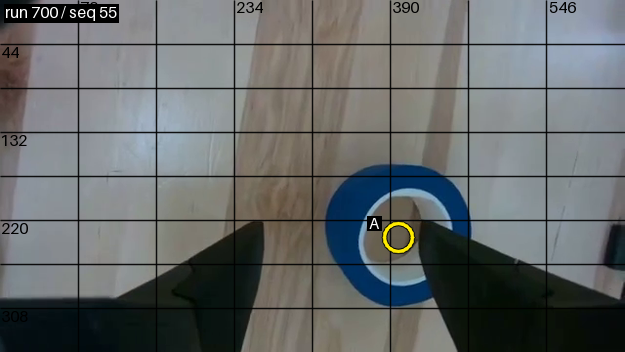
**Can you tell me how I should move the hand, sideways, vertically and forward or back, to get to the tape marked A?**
You'd move 3.3 cm right, 2.7 cm down and 4.5 cm forward.

